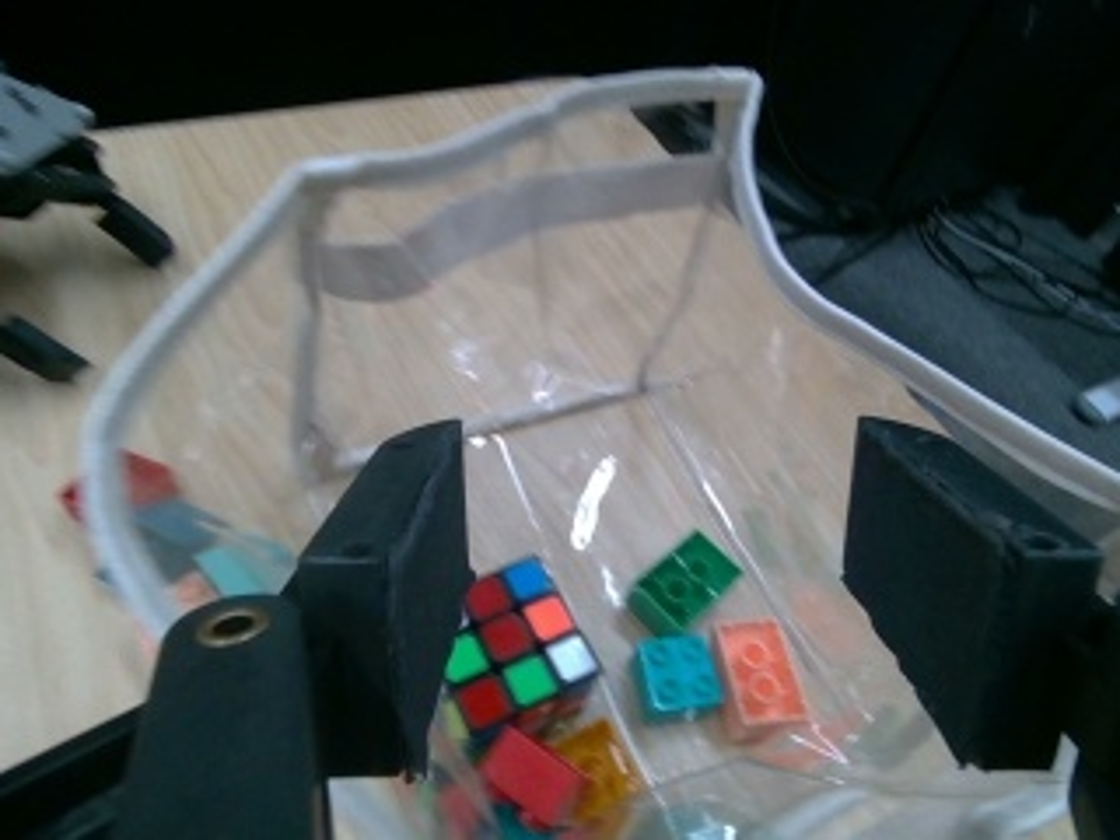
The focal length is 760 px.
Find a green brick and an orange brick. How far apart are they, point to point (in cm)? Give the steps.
Green brick: at (684, 582), depth ≈ 35.8 cm
Orange brick: at (761, 670), depth ≈ 34.4 cm
Difference in the image plane ≈ 4.9 cm
Depth difference = 35.8 − 34.4 = 1.4 cm
Total distance = √(difference in the image plane² + depth difference²) = √(4.9² + 1.4²) = 5.1 cm
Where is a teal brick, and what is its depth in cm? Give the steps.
Position in the image: (677, 677)
Edges: (635, 677), (719, 677)
Span in the image = 719 − 635 = 84 px
Physical span ≈ 3.7 cm
Distance = focal length × physical span ÷ span in the image = 760 × 3.7 ÷ 84 = 33.5 cm
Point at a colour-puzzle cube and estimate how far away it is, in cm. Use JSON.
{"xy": [523, 638], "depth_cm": 29.0}
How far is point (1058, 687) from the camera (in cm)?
7.1
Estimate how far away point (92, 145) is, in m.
0.415
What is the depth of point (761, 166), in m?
1.730
